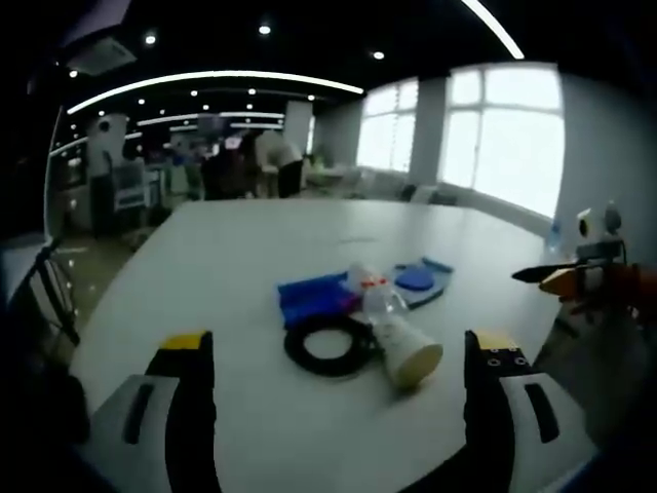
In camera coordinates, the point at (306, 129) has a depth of 537cm.
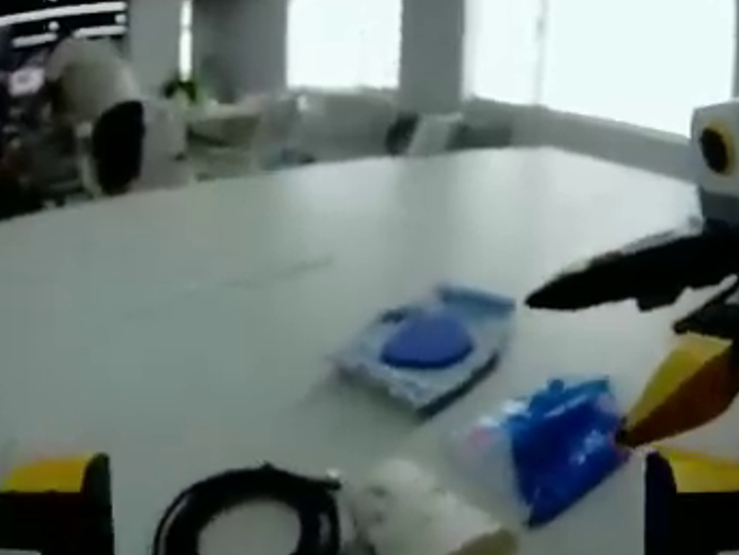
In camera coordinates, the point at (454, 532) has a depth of 19cm.
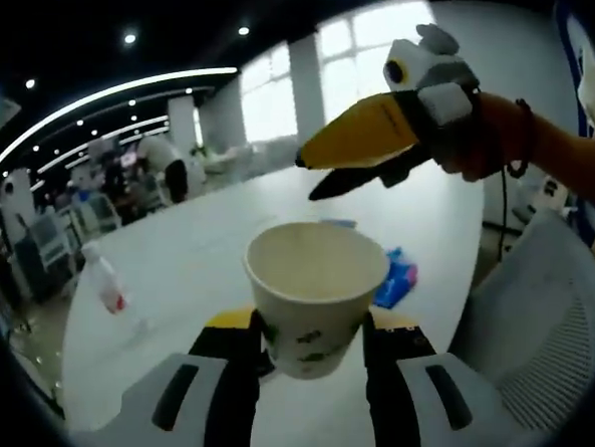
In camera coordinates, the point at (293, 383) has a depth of 20cm.
